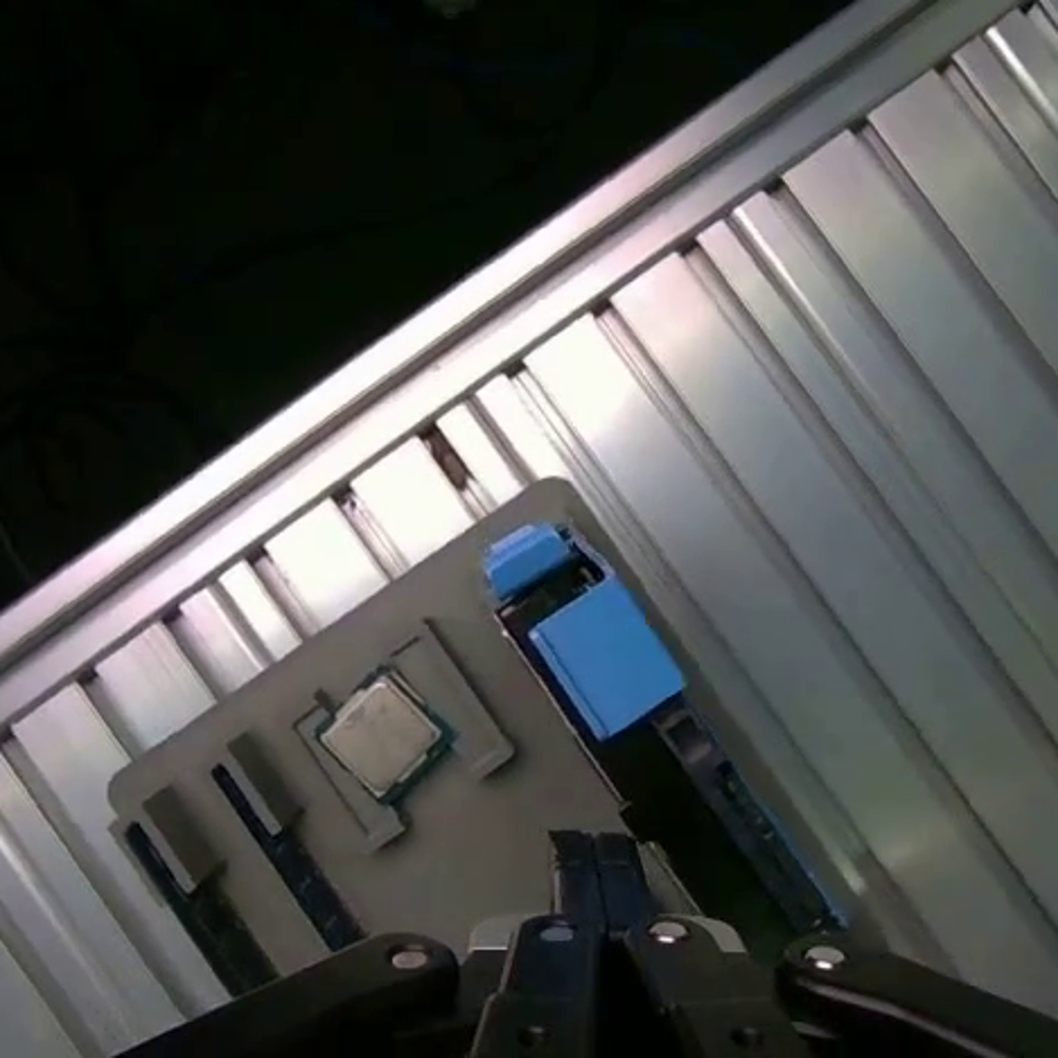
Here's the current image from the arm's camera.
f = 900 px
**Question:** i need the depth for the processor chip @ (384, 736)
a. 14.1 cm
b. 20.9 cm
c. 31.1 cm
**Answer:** c

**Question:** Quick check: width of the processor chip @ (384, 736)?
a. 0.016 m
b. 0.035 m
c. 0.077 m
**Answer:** b

